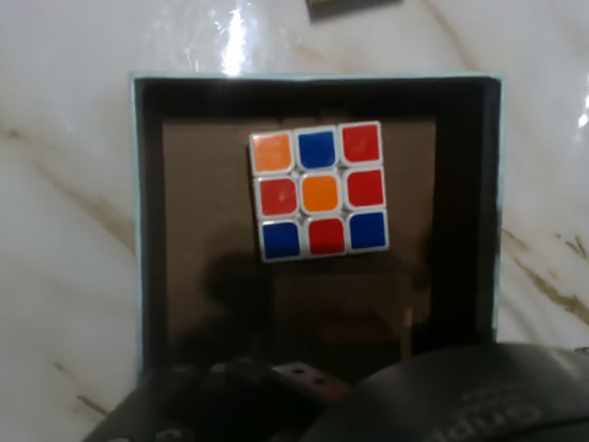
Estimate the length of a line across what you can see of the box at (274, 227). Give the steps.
Real size ≈ 14.9 cm
Edge pixels: (139, 228), (500, 227)
Size in pixels = sqrt((500 - 139)^2 + (228 - 227)^2) = 361 px
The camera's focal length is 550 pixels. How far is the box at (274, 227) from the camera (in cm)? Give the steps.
Distance = focal length * real size / size in pixels = 550 * 14.9 / 361 = 22.7 cm
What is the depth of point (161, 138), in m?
0.279
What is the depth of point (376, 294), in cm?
23.5
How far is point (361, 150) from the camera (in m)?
0.231
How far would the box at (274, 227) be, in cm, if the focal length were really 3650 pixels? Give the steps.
Distance = focal length * real size / size in pixels = 3650 * 14.9 / 361 = 150.7 cm
